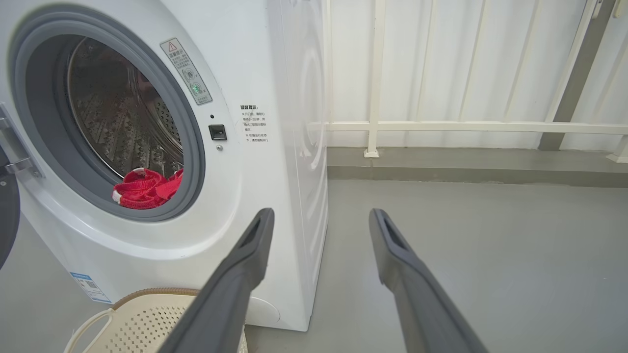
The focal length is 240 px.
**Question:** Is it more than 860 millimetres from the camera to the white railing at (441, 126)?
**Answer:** Yep

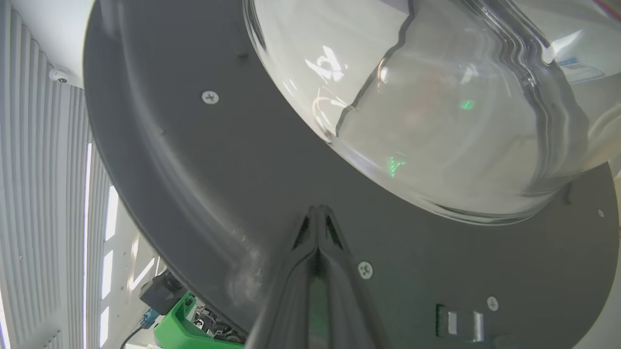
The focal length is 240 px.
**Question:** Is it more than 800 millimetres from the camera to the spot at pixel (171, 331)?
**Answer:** Nope

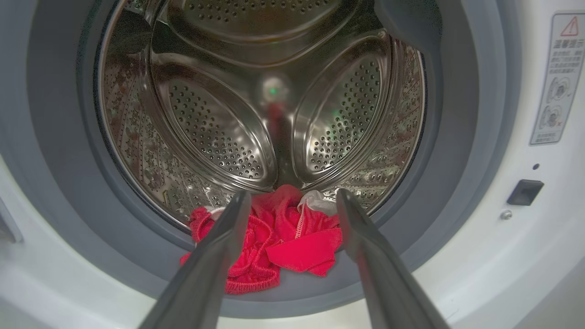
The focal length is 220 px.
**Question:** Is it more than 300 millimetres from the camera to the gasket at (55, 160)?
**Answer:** Nope

